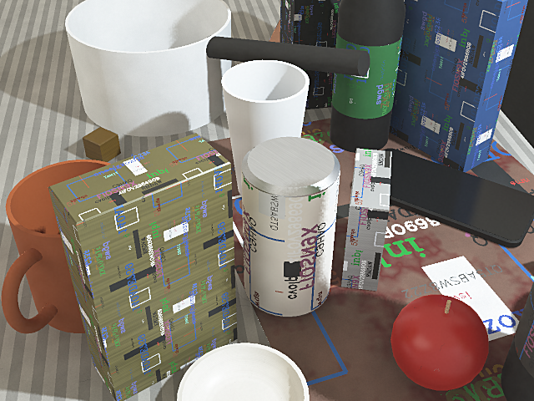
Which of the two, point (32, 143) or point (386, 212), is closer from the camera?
point (386, 212)

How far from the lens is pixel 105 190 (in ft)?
1.190

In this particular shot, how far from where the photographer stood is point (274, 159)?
0.445m

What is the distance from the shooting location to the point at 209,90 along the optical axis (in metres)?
0.687

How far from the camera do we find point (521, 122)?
4.458ft

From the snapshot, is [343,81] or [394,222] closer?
[394,222]

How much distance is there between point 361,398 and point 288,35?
1.305 feet

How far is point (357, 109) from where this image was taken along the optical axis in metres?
0.635

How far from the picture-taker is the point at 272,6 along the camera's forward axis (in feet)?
3.118

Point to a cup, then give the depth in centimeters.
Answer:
(259, 114), 53.2 centimeters

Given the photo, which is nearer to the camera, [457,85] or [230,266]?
[230,266]

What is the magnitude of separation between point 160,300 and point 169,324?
25 mm

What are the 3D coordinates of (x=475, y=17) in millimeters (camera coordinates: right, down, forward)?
(173, -153, 556)

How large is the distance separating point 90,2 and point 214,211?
42.9cm

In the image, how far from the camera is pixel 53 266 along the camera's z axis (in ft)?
1.459

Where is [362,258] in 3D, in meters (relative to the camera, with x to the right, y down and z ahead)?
(0.071, 0.043, 0.500)

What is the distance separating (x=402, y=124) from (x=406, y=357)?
0.308 metres

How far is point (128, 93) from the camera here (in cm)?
65.6

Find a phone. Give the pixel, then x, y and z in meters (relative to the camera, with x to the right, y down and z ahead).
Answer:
(460, 199), at (0.172, -0.001, 0.596)
